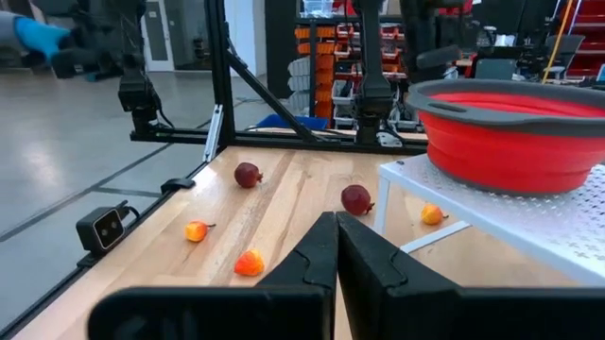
Across, is the dark red pomegranate located at (249, 176) bigger than 70 millimetres? Write 1 for yes and 0 for no. 0
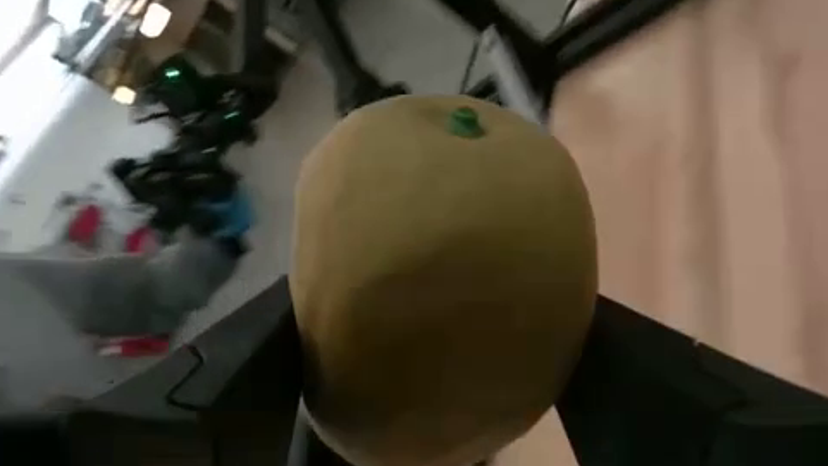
Across, is the brown-green oval fruit bigger than 100 millimetres? Write 1 for yes and 0 for no. 0
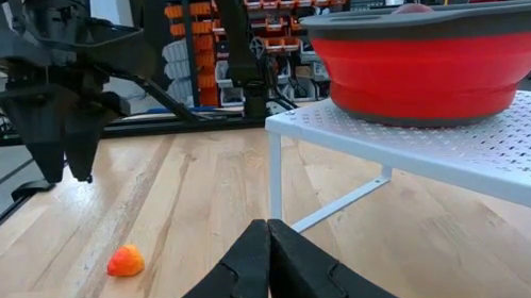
Across, is the orange fruit located at (127, 262) bigger than 64 millimetres? Write 1 for yes and 0 for no. 0
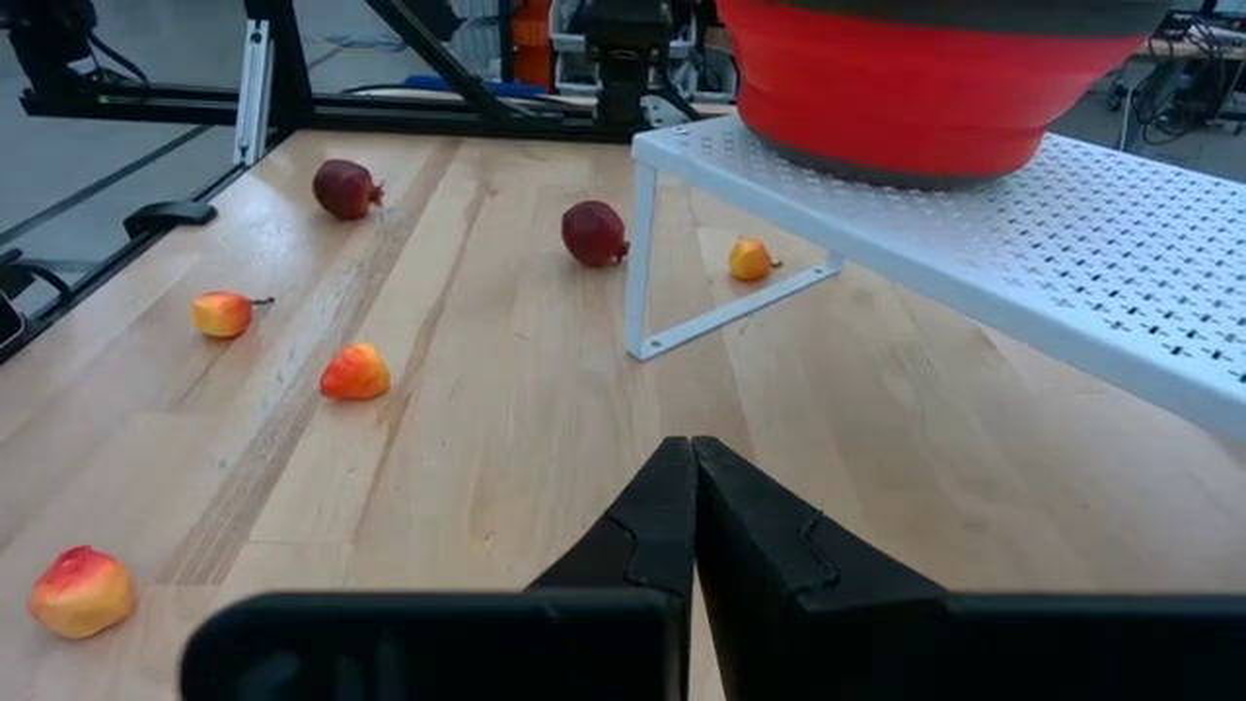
Across, is the small orange ball fruit located at (80, 602) bigger than 20 millimetres? Write 1 for yes and 0 for no. 1
